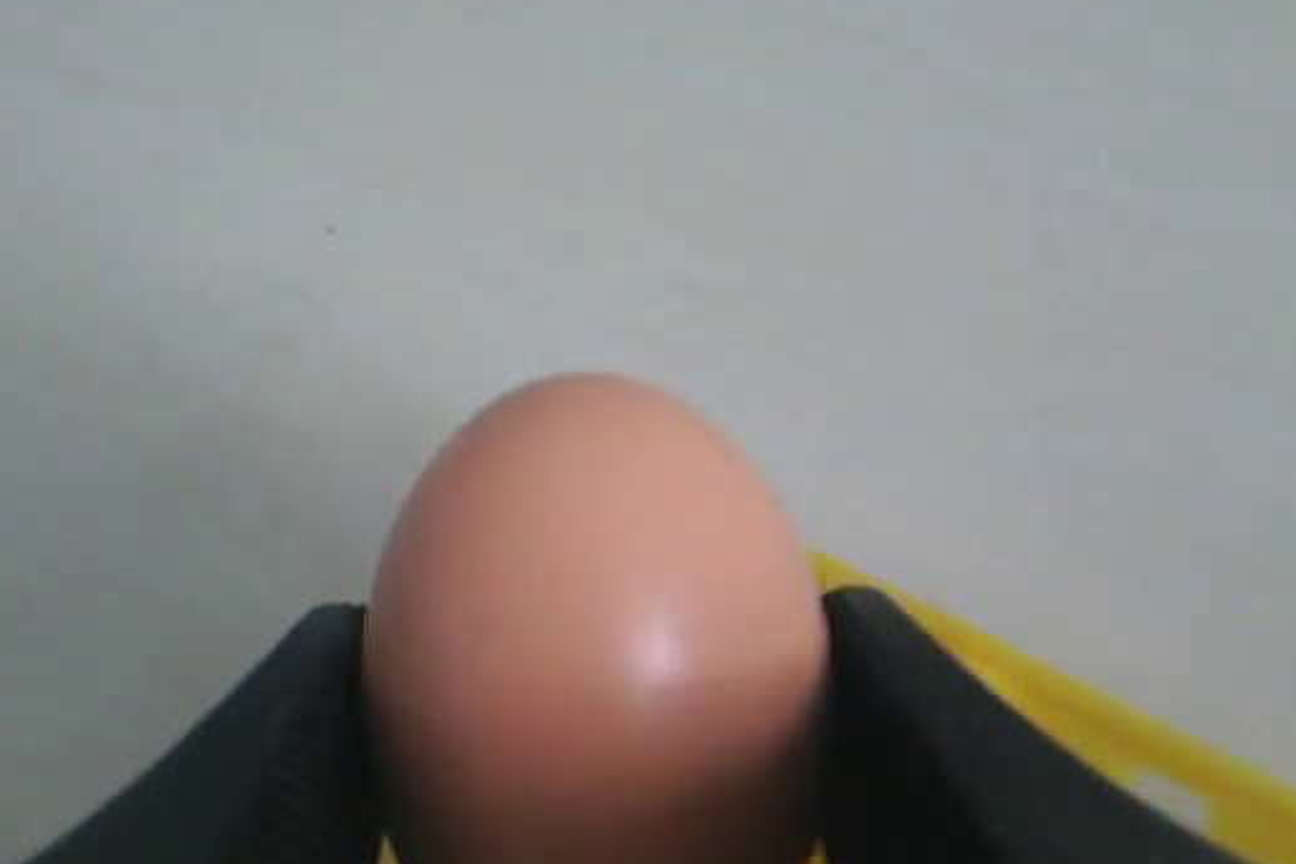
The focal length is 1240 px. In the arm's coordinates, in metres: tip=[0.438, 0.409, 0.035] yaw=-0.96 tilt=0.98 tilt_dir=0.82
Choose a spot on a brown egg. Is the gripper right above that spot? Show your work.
Brown egg: pixel (597, 630)
Going straight down, the gripper lands at: (596, 693)
Error right in the picture ≈ 0.008 m
Error up in the picture ≈ -0.004 m
Picture right, in the arm's axes = (cos(yaw), sin(yaw)) = (cos(-0.96), sin(-0.96)) = (0.574, -0.819)
Picture up, in the arm's axes = (-sin(yaw), cos(yaw)) = (0.819, 0.574)
Move = error right * picture right + error up * picture up = 0.008 * (0.574, -0.819) + (-0.004) * (0.819, 0.574) = (0.001, -0.009) m
Target = tip + move = (0.438, 0.409) + (0.001, -0.009) = (0.439, 0.400) m
Length of the move = sqrt(0.001^2 + (-0.009)^2) = 0.009 m
Lined up (within 0.02 m)? 0.009 < 0.02, so yes
